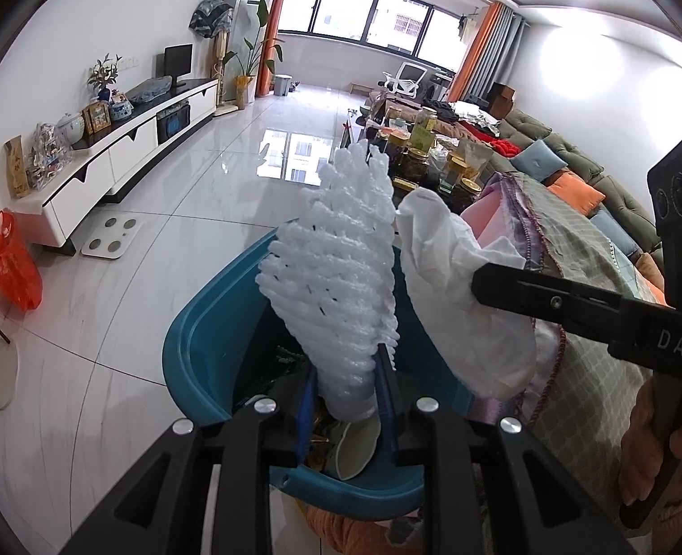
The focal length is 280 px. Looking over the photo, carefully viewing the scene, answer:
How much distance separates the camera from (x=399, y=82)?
3.003 m

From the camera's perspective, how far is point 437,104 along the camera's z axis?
7.241ft

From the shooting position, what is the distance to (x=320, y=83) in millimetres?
3470

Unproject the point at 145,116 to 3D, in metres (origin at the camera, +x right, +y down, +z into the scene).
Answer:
(-1.158, -0.950, 1.112)

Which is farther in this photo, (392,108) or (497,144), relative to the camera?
(497,144)

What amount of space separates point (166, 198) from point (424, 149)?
125.9cm

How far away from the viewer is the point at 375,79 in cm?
341.6

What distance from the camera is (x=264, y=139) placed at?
6.106 feet

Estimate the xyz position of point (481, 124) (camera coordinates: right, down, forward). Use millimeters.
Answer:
(1327, -1481, 2106)

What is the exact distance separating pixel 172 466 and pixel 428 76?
4709 millimetres

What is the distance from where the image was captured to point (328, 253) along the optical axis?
9.1cm

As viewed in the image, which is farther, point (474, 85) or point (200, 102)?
point (474, 85)

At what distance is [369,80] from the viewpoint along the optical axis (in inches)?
135.10

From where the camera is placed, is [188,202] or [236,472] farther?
[188,202]

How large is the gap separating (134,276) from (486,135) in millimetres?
2706

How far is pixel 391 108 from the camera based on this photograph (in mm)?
1525

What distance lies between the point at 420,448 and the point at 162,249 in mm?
1209
